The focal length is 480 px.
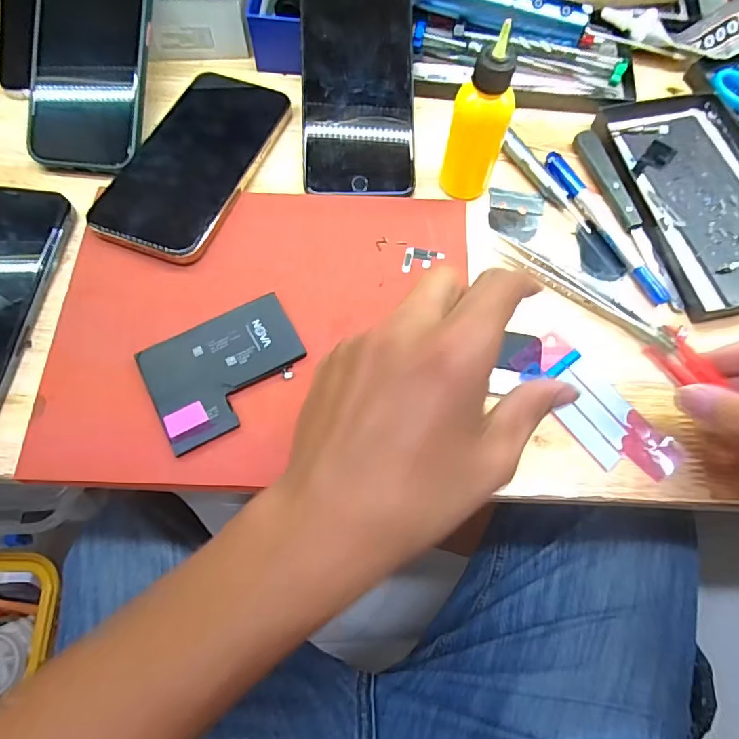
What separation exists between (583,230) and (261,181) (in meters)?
0.223

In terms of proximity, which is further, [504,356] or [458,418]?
[504,356]

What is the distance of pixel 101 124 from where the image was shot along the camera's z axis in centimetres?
31.9

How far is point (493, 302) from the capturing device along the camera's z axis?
17.5cm

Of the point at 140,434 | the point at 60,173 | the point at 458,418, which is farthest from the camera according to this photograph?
the point at 60,173

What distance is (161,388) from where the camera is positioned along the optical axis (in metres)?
0.272

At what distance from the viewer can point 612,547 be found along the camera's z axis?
406mm

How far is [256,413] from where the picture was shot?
0.271 m

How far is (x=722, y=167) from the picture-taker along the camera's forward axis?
1.144 feet

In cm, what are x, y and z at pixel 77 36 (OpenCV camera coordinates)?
(-18.9, -21.5, 31.3)

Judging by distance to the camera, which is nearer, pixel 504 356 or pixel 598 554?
pixel 504 356

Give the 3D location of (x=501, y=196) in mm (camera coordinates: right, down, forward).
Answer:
(93, -122, 341)

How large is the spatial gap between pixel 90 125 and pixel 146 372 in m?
0.177

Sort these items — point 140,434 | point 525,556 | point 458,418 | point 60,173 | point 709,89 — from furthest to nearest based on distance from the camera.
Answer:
1. point 525,556
2. point 709,89
3. point 60,173
4. point 140,434
5. point 458,418

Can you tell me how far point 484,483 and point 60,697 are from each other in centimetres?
16.6

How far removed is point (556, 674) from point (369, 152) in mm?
416

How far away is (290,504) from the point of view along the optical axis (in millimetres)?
175

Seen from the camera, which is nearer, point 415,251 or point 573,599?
point 415,251

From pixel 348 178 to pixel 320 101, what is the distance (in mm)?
56

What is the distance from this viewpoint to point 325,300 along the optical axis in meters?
0.299

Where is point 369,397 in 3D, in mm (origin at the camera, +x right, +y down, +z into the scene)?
(0, 10, 170)

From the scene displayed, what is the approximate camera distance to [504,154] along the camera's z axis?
34.9cm

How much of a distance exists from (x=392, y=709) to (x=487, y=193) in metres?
0.403
